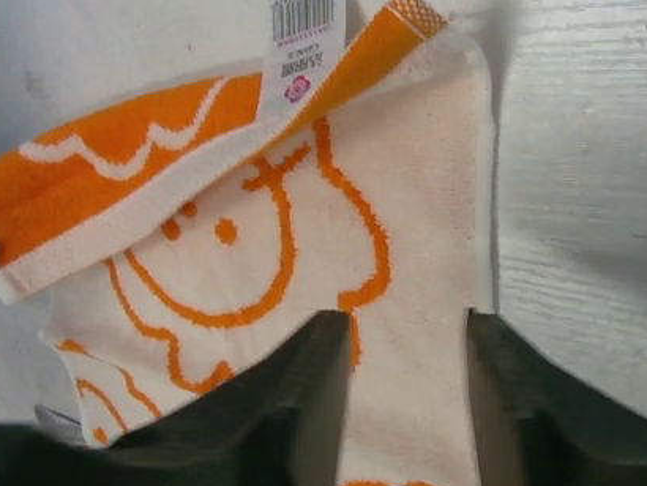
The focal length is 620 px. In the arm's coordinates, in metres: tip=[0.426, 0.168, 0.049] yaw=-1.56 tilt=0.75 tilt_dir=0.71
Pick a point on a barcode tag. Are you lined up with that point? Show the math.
Barcode tag: pixel (308, 3)
Spot straight below the gripper: (474, 261)
Gap right in the picture: about -0.059 m
Gap up in the picture: about 0.073 m
Picture right, in the arm's axes = (cos(yaw), sin(yaw)) = (cos(-1.56), sin(-1.56)) = (0.011, -1.000)
Picture up, in the arm's axes = (-sin(yaw), cos(yaw)) = (1.000, 0.011)
Move = gap right * picture right + gap up * picture up = -0.059 * (0.011, -1.000) + 0.073 * (1.000, 0.011) = (0.072, 0.060) m
Goal = tip + move = (0.426, 0.168) + (0.072, 0.060) = (0.498, 0.228) m
Length of the move = sqrt(0.072^2 + 0.060^2) = 0.094 m
Lined up (within 0.02 m)? 0.094 >= 0.02, so no
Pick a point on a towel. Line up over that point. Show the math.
Towel: pixel (185, 224)
Spot straight below the gripper: (474, 261)
Gap right in the picture: about -0.128 m
Gap up in the picture: about -0.010 m (as if seen from straight overhead; perspective puts the point's pixel above the landing spot)
Picture right, in the arm's axes = (cos(yaw), sin(yaw)) = (cos(-1.56), sin(-1.56)) = (0.011, -1.000)
Picture up, in the arm's axes = (-sin(yaw), cos(yaw)) = (1.000, 0.011)
Move = gap right * picture right + gap up * picture up = -0.128 * (0.011, -1.000) + (-0.010) * (1.000, 0.011) = (-0.011, 0.128) m
Goal = tip + move = (0.426, 0.168) + (-0.011, 0.128) = (0.415, 0.296) m
Length of the move = sqrt((-0.011)^2 + 0.128^2) = 0.128 m
Lined up to begin with (within 0.02 m)? 0.128 >= 0.02, so no
